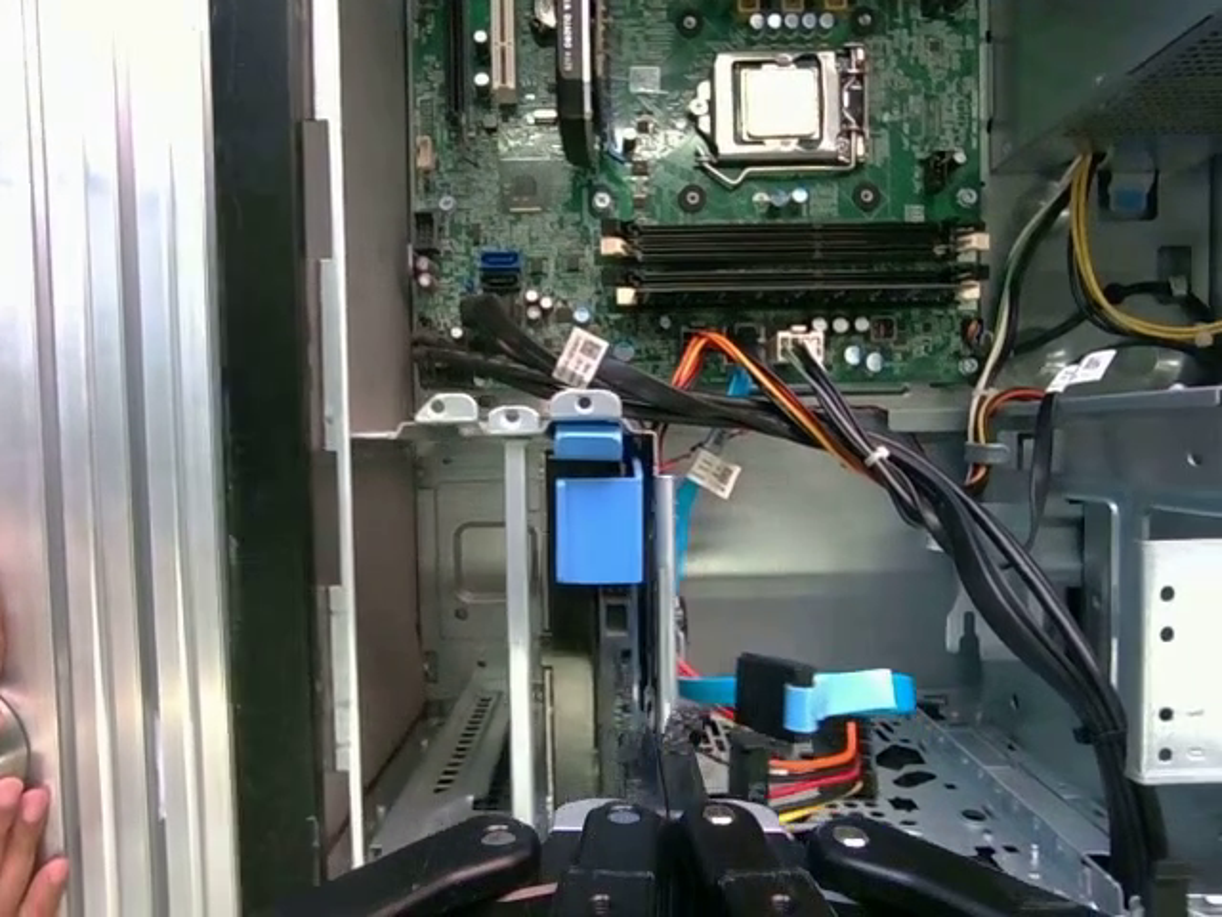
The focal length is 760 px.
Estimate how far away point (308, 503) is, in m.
0.171
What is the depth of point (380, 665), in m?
0.268
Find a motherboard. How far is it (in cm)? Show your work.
Position in the image: (652, 172)
Edges: (413, 193), (980, 193)
Apparent span = 980 - 413 = 567 px
Physical span ≈ 24.2 cm
Distance from the camera = focal length × physical span / apparent span = 760 × 24.2 / 567 = 32.4 cm
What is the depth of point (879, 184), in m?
0.321
